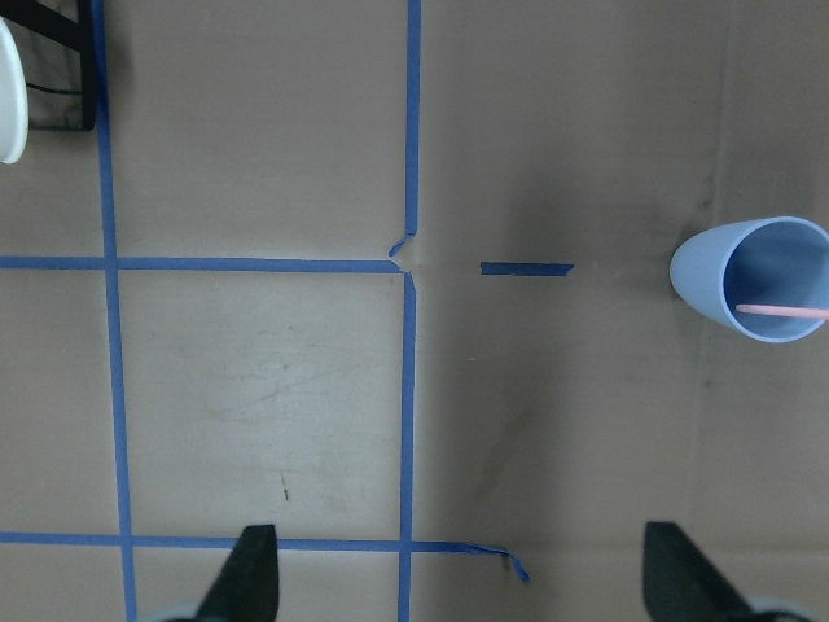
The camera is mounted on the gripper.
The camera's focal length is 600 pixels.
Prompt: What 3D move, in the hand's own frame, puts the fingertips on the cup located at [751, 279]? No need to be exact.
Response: right 24 cm / up 5 cm / forward 31 cm

